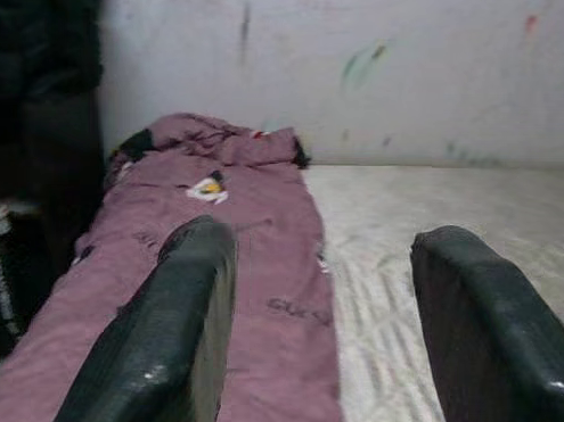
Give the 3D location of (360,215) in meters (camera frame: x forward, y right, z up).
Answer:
(1.017, 0.171, -0.010)

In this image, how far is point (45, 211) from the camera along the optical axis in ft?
3.252

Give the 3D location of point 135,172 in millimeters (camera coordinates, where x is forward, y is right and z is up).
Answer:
(1106, -350, 91)

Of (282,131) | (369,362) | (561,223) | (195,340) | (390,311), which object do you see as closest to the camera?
(195,340)

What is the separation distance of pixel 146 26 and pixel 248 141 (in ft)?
1.253

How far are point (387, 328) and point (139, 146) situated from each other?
0.809m

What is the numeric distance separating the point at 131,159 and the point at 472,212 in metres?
0.834

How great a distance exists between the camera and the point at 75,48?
0.901 m

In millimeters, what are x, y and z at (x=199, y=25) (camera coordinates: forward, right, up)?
(1175, -207, 466)

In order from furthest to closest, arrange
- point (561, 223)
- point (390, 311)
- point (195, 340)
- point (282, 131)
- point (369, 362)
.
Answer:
point (282, 131)
point (561, 223)
point (390, 311)
point (369, 362)
point (195, 340)

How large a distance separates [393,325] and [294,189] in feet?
1.474

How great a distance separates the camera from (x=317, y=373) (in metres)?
0.562

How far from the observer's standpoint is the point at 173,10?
3.805 ft

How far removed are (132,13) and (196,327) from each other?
126.2 centimetres

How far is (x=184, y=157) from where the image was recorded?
114.7 centimetres

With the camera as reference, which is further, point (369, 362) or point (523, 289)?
point (369, 362)

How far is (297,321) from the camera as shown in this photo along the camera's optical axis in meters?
0.653

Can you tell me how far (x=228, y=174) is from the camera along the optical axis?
108.3 cm

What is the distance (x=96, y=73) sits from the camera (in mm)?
998

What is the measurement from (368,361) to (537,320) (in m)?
0.591

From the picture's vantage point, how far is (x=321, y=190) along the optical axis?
44.80 inches

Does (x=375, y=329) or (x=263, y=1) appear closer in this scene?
(x=375, y=329)

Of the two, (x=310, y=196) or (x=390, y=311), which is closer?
(x=390, y=311)
